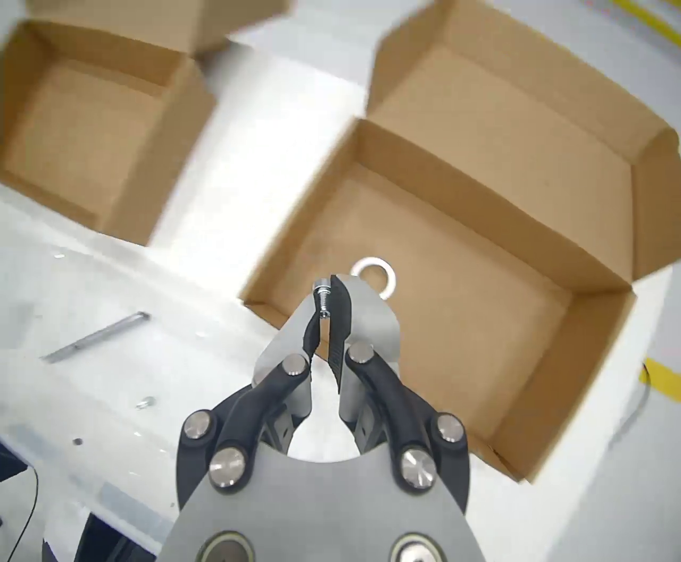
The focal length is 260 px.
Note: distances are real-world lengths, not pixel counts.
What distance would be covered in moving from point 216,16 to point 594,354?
1.731 feet

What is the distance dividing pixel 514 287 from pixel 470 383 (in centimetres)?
12.4

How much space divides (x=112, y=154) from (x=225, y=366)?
32.9 centimetres

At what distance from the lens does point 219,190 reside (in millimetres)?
322

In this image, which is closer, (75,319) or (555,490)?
(555,490)

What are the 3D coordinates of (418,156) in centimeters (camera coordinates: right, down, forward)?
(8.7, -12.3, 25.1)

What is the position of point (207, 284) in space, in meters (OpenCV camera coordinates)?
(-0.153, 0.007, 0.311)

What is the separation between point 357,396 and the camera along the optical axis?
85 mm

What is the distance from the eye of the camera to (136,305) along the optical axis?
313 mm

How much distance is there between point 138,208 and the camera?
27.9 cm

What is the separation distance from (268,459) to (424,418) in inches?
1.71

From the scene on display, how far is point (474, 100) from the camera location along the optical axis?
0.956 ft

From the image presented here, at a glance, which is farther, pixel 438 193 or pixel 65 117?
pixel 65 117

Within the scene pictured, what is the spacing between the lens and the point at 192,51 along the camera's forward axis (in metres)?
0.258

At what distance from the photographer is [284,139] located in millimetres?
325

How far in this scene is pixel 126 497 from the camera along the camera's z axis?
29.3 centimetres

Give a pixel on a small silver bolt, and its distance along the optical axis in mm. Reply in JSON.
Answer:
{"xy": [322, 293], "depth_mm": 124}
